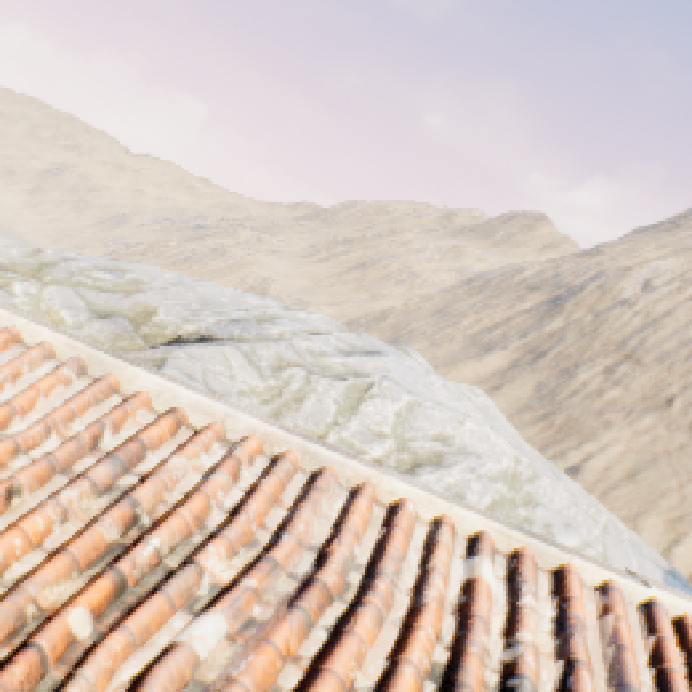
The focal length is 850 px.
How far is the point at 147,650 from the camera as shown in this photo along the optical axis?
2578 millimetres

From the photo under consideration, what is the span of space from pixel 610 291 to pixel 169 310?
150 feet

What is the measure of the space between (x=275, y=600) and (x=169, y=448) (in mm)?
999

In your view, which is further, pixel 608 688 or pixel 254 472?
pixel 254 472

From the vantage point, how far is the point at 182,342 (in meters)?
14.3

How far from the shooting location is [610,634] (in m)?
3.51

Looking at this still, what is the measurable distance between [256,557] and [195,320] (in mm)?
12912

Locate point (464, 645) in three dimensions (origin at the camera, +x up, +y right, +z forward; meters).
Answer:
(-1.00, 0.40, 3.09)

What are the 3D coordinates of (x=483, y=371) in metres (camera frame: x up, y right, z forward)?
(-1.17, 8.00, 51.00)

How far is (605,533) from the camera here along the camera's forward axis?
1953 cm

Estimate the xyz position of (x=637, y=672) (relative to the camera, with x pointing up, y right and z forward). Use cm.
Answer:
(-117, 107, 336)

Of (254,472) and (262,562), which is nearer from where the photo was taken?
(262,562)

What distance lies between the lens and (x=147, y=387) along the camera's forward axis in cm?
408

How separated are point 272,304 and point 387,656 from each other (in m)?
16.4

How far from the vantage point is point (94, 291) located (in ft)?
50.2

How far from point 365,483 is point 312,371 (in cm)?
1119

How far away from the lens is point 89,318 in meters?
14.0

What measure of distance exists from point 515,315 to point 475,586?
2264 inches

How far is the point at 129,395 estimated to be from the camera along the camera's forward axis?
4.09 m

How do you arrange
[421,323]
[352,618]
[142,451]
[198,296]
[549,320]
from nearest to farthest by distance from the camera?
[352,618] < [142,451] < [198,296] < [549,320] < [421,323]

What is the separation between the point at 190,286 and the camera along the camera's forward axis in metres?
17.9

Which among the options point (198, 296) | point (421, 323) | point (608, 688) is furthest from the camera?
point (421, 323)

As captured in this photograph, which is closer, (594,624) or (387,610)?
(387,610)
